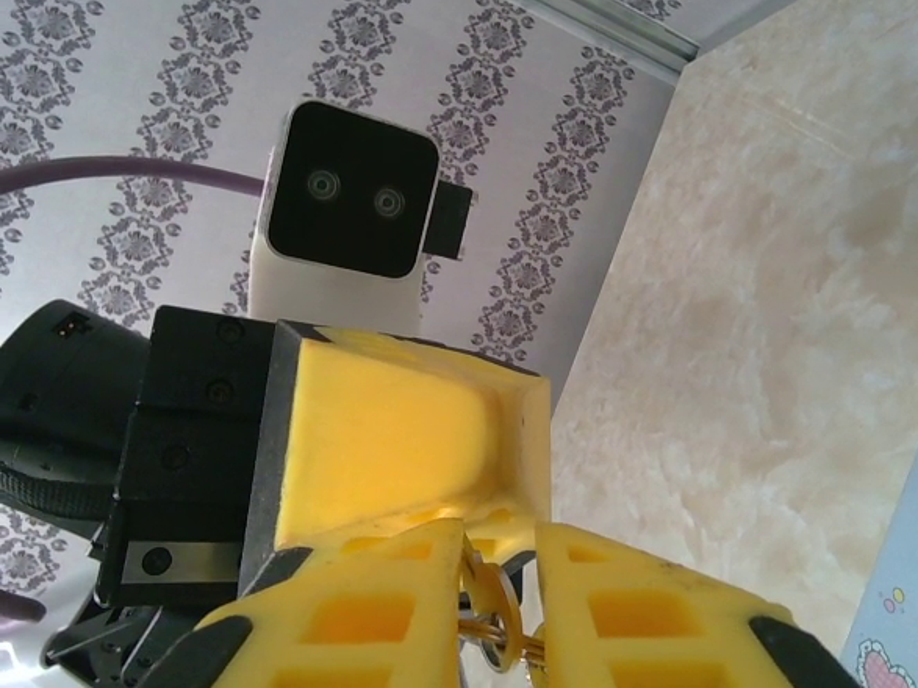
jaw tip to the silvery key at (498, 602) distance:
0.7cm.
